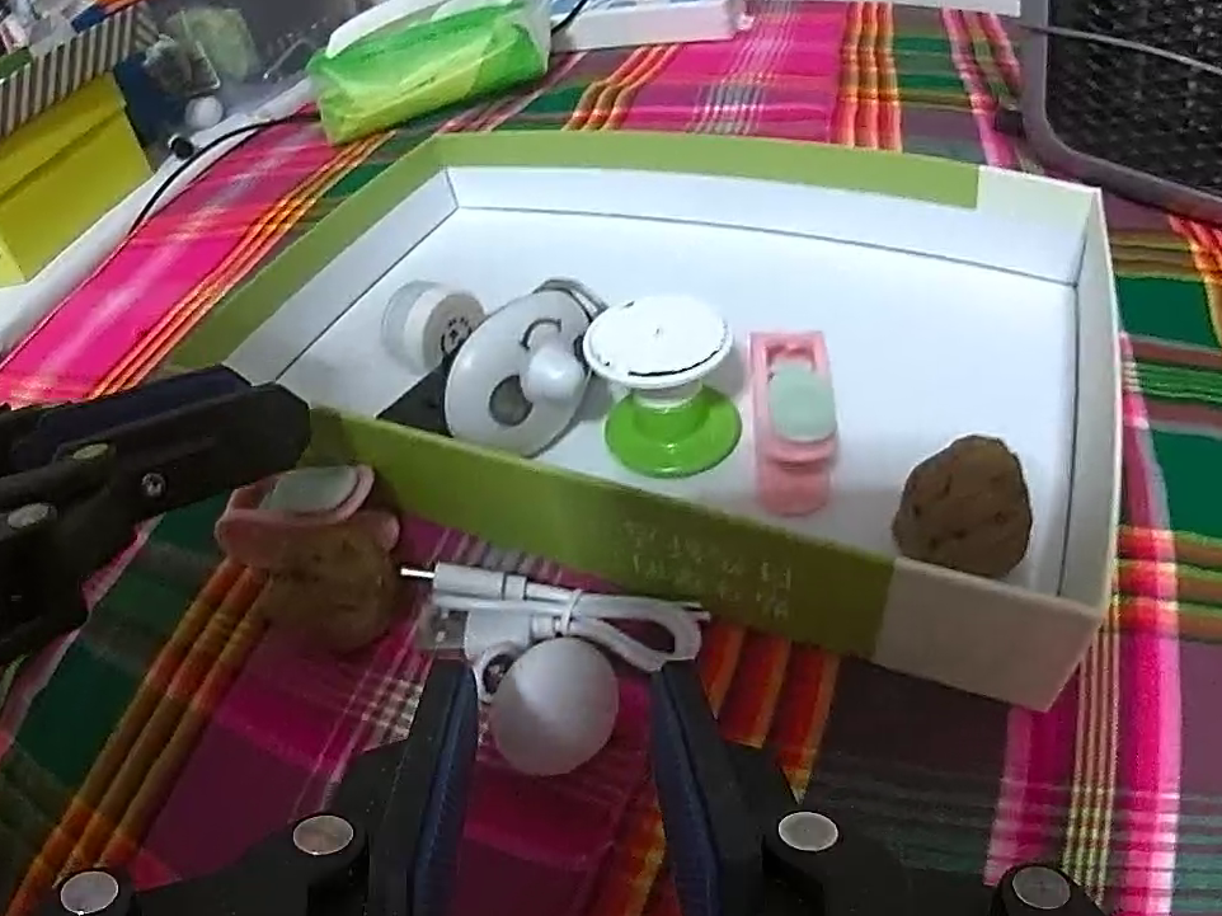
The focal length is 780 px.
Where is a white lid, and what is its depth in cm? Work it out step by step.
Pixel: (648, 343)
Opposite edges: (583, 343), (731, 343)
Size in the image = 731 − 583 = 148 px
Actual size ≈ 3.3 cm
Depth = focal length × actual size ÷ size in the image = 780 × 3.3 ÷ 148 = 17.4 cm
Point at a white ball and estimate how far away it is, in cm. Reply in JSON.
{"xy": [543, 715], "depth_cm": 12.5}
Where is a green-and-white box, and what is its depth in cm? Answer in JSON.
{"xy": [958, 291], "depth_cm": 20.6}
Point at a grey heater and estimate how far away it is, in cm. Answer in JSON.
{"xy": [1128, 102], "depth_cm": 19.8}
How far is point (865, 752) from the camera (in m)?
0.131
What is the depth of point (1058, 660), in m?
0.110
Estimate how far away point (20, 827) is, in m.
0.155
